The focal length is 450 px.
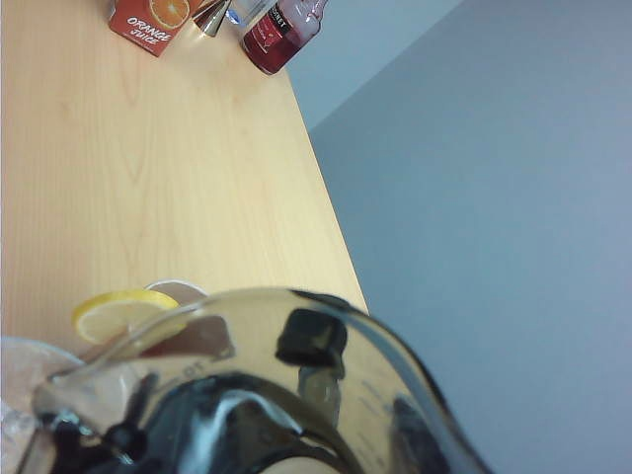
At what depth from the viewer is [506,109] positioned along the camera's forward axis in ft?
5.698

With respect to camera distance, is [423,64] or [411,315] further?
[423,64]

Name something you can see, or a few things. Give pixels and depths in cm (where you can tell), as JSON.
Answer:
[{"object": "tinted cup", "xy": [248, 396]}, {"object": "juice carton", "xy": [149, 22], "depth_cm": 55.5}, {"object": "red bottle", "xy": [281, 30], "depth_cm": 81.2}]

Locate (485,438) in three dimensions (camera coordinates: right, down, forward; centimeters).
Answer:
(52.5, 65.2, 144.7)

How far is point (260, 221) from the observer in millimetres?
591

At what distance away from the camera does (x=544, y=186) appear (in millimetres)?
1551

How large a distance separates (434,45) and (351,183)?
73.5 cm

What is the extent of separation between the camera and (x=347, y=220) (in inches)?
83.38

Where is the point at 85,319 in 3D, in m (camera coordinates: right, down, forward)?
(-0.127, 0.045, 0.243)

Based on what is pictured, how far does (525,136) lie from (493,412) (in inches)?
38.21

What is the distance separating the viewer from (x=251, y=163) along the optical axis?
0.653 meters

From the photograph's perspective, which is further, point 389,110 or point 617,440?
point 389,110

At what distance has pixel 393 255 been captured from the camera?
188.3cm

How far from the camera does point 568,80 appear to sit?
1.606 m

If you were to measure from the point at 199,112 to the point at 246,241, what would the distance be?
206 millimetres

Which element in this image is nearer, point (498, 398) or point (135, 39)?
point (135, 39)

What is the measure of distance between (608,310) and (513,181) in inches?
21.21

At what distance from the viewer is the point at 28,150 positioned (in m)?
0.380
